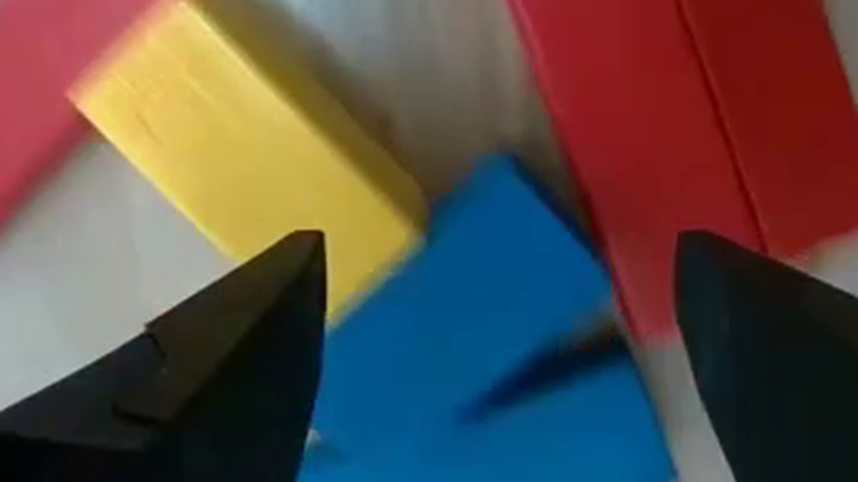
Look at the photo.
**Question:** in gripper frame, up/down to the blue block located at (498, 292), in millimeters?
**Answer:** down 23

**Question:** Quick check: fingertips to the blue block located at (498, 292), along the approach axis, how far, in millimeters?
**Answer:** 32

